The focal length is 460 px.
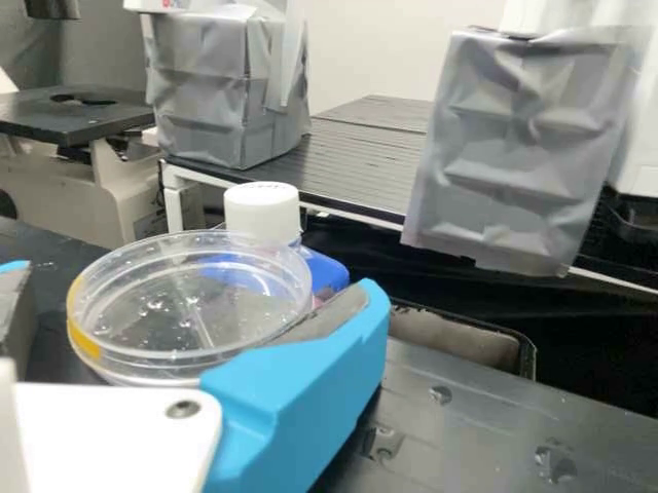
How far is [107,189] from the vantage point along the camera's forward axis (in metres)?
0.449

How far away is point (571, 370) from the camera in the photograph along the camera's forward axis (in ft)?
1.656

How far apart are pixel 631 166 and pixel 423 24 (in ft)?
2.247

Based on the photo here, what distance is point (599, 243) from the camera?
27.2 cm

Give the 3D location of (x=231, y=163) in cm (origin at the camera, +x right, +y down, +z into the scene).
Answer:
(-8.1, -6.9, 38.7)

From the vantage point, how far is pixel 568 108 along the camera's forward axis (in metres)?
0.225

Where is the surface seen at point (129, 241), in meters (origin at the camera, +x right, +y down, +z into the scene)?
(-0.204, -0.004, 0.475)

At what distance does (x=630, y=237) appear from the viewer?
0.787 feet

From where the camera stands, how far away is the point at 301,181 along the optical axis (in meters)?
0.377

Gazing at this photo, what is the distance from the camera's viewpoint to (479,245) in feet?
0.904

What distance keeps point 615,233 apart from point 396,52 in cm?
70.9

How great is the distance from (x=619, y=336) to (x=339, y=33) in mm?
704

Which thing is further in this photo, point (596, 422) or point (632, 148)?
point (632, 148)

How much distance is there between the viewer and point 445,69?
0.237m

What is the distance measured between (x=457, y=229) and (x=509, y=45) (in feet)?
0.333

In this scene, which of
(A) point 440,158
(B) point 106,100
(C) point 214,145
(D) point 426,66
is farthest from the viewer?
(D) point 426,66

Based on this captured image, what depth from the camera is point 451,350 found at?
0.407 meters

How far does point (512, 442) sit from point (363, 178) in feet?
0.895

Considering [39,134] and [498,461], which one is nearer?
[498,461]

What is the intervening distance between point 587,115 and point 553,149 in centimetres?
2.1

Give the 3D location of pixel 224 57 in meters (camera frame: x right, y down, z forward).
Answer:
(-0.078, -0.143, 0.351)

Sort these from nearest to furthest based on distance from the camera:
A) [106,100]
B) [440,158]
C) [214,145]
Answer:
1. [440,158]
2. [214,145]
3. [106,100]

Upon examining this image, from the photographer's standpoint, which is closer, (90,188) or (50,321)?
(50,321)
